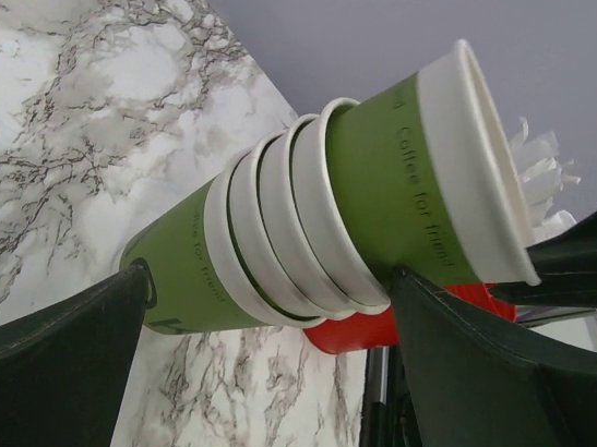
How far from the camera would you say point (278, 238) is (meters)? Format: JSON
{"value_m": 0.151}
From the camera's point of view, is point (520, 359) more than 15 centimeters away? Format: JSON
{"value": false}
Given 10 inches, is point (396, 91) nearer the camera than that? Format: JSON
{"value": true}
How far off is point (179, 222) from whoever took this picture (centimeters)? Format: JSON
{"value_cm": 19.5}
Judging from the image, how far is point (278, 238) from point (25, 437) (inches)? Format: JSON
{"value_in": 3.6}
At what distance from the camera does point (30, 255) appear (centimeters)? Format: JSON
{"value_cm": 20.8}
